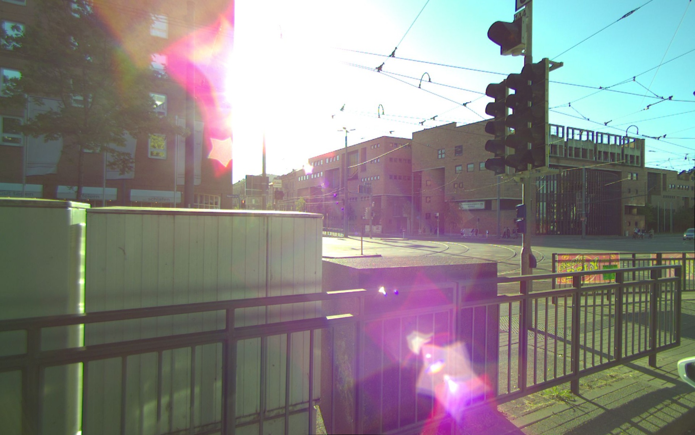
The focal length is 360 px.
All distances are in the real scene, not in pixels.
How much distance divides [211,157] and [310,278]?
66.9 feet

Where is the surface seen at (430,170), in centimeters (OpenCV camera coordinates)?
(1662, -975, 7375)

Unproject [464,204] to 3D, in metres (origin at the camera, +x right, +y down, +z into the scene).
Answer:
(21.66, -2.90, 67.28)

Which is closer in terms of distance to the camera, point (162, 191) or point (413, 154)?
point (162, 191)

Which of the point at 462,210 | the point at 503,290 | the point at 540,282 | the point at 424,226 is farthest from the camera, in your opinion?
the point at 424,226

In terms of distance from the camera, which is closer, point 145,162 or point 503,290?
point 503,290

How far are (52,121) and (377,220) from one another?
6749cm

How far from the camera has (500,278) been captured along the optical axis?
34.2 feet

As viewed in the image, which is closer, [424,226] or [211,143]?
[211,143]

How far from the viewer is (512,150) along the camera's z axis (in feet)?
16.7

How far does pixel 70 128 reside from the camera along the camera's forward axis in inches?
496

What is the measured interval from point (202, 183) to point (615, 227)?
81.8m

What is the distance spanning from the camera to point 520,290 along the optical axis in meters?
8.57

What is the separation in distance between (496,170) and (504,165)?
0.12 metres

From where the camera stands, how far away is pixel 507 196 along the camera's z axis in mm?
63730

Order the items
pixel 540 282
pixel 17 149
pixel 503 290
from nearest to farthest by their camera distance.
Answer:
pixel 503 290 → pixel 540 282 → pixel 17 149

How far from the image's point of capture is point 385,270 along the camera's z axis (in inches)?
467

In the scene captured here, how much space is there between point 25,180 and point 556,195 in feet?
236

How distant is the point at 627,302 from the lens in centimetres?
673

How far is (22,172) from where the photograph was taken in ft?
59.6

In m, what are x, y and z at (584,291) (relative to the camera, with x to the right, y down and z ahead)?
(4.90, 1.43, 7.45)

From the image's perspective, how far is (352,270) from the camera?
1174cm

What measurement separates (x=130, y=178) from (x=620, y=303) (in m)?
27.2
